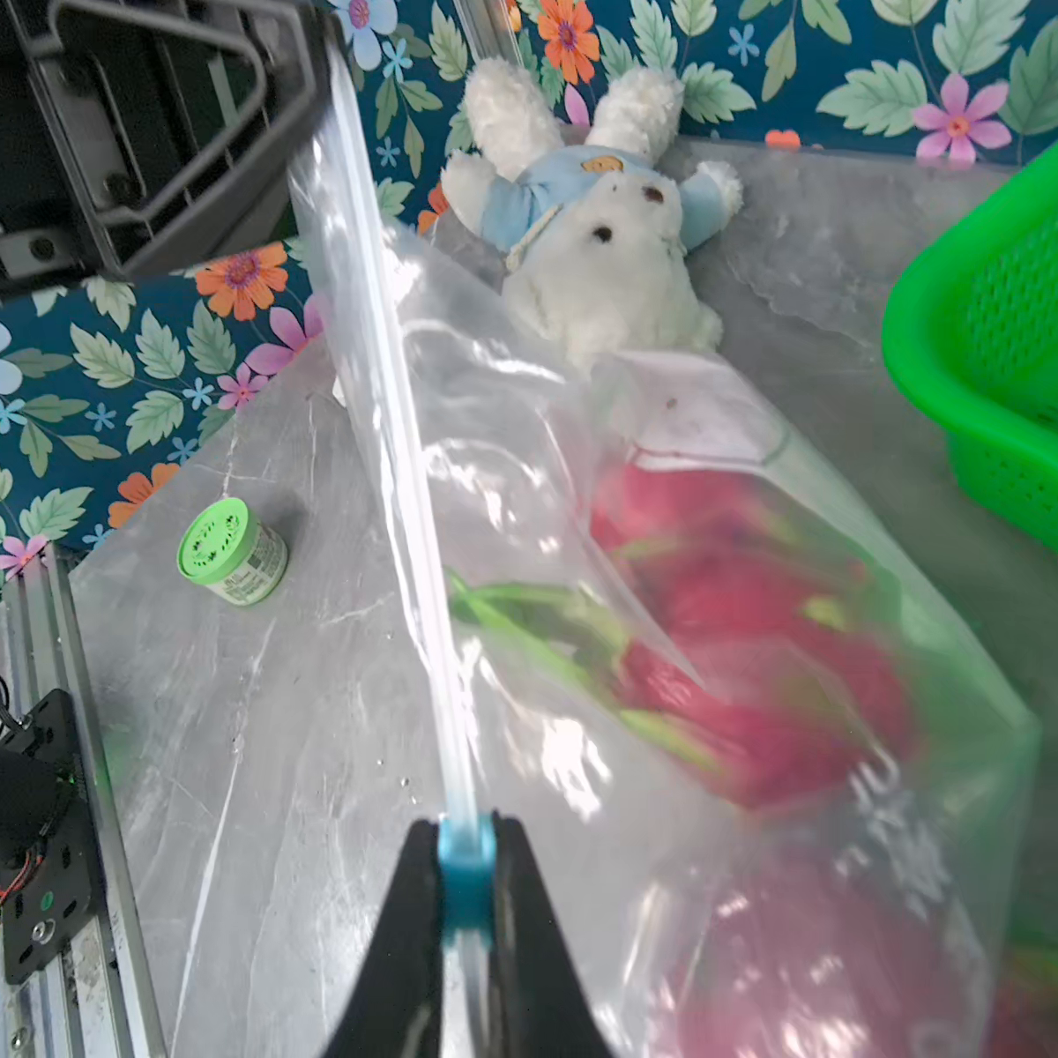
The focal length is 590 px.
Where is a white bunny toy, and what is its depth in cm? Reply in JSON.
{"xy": [590, 222], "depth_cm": 36.6}
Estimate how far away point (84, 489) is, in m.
0.669
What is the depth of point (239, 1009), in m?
0.315
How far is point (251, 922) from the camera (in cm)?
33.6
